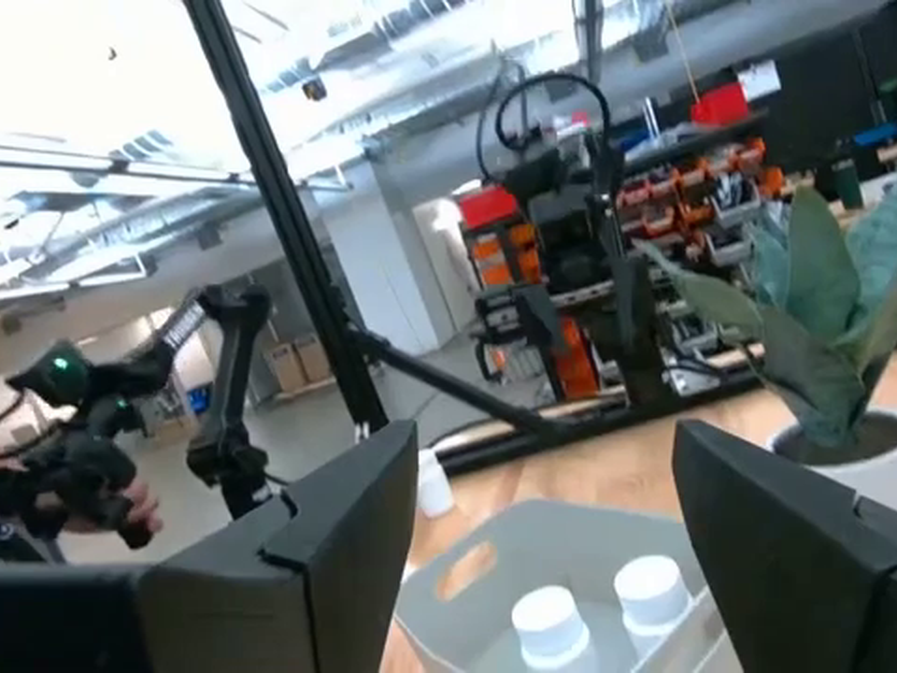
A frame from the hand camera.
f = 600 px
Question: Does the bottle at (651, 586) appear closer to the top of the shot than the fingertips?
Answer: No

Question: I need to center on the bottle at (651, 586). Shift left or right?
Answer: Right

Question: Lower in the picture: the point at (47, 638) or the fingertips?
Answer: The point at (47, 638)

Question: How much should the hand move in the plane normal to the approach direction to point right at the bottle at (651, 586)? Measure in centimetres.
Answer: Right: 8 centimetres, then down: 18 centimetres

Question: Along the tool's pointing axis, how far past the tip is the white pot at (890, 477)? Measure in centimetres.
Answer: 21 centimetres

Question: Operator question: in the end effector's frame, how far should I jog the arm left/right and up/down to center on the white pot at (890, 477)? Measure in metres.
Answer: Right: 0.23 metres, then down: 0.15 metres

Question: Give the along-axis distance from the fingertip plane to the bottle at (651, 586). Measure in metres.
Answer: 0.16 metres

